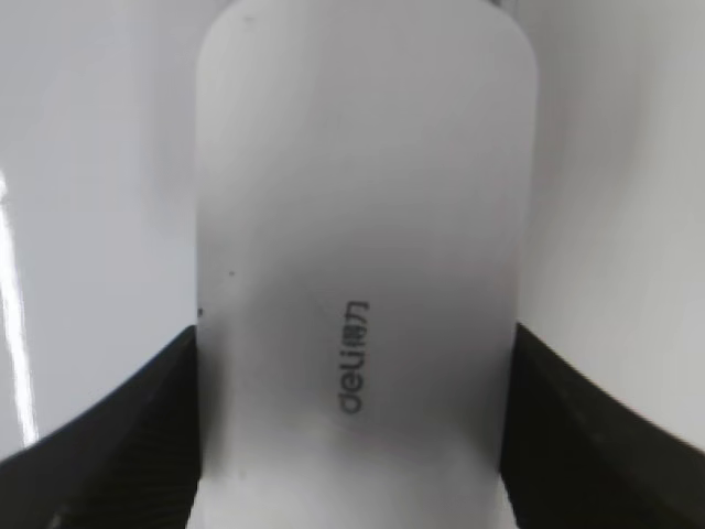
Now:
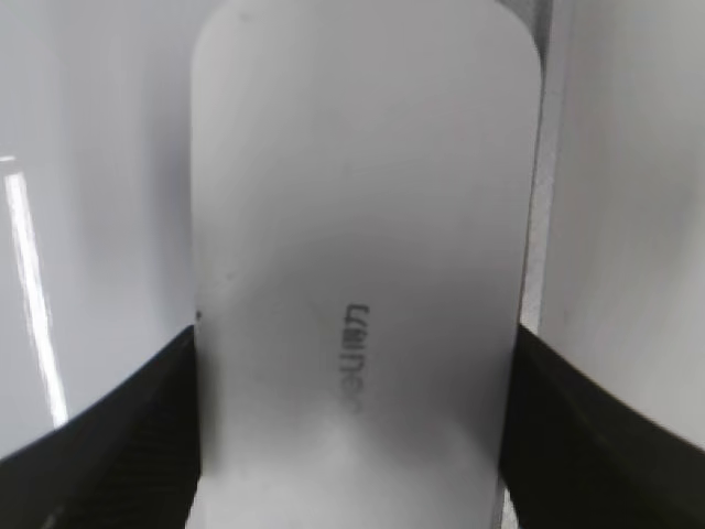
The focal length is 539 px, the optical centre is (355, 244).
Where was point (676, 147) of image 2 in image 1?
[598, 215]
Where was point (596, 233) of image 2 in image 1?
[536, 274]
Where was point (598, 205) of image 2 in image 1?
[539, 254]
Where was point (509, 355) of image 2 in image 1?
on the gripper
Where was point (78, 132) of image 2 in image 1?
[152, 170]
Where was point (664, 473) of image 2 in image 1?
on the gripper
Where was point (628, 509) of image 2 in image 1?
on the gripper
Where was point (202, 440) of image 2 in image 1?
on the gripper
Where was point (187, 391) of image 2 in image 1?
on the gripper
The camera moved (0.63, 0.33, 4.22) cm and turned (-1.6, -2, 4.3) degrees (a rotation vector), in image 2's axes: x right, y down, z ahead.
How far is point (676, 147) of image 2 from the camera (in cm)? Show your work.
Match in image 1: (598, 215)
Lens distortion: small
With the camera's turn undone = (598, 215) rotated by (1.6, 2, -4.3) degrees = (618, 180)
Disparity in x = 618 - 676 = -58 px
Pixels from centre = 618 - 355 = 263 px
Depth = (focal length · move right - pixels from centre · move ahead) / disparity = (539 · 0.63 - 263 · 4.22) / (-58) = (339.57 - 1109.86) / (-58) = -770.29 / (-58) = 13.3 cm
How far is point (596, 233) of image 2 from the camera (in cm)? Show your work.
Match in image 1: (536, 274)
Lens distortion: small
With the camera's turn undone = (536, 274) rotated by (1.6, 2, -4.3) degrees = (558, 245)
Disparity in x = 558 - 596 = -38 px
Pixels from centre = 558 - 355 = 203 px
Depth = (focal length · move right - pixels from centre · move ahead) / disparity = (539 · 0.63 - 203 · 4.22) / (-38) = (339.57 - 856.66) / (-38) = -517.09 / (-38) = 13.6 cm
